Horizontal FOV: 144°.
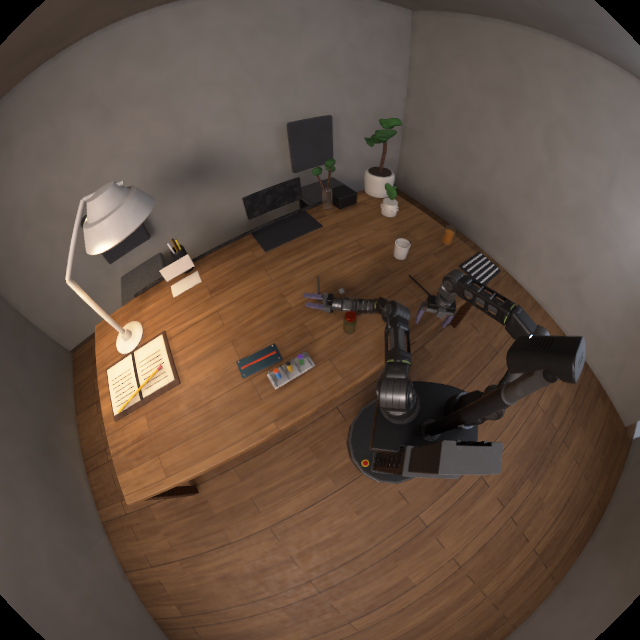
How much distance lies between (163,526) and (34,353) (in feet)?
7.079

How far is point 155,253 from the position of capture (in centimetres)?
215.7

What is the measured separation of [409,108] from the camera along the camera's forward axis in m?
2.274

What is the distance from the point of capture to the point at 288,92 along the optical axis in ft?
5.431

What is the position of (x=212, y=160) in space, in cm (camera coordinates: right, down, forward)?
(-96.9, -143.8, 183.6)

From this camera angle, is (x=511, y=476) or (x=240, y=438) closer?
(x=240, y=438)

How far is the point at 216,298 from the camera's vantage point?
1.438 metres

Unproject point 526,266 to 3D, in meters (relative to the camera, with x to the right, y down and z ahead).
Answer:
(2.336, -0.605, 2.165)

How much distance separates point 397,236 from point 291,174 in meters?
1.503

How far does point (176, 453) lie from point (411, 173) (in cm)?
387.6

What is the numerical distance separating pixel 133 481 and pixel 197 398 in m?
0.615

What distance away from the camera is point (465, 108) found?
170.5 cm

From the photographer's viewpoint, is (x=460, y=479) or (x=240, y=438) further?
(x=460, y=479)

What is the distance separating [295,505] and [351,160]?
11.460 ft

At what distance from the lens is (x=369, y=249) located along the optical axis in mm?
1593

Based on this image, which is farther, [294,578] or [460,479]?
[460,479]

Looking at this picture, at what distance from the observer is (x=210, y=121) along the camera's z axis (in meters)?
1.539

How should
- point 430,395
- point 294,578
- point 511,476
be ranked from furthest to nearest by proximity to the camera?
point 511,476 > point 294,578 > point 430,395

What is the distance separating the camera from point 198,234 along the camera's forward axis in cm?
233.0

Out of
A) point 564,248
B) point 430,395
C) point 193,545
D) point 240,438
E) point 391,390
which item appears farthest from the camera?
point 564,248

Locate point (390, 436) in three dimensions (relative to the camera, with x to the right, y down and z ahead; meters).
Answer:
(0.270, 0.447, 0.879)

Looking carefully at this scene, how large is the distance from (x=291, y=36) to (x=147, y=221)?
215.1cm

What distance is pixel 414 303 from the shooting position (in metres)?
1.355
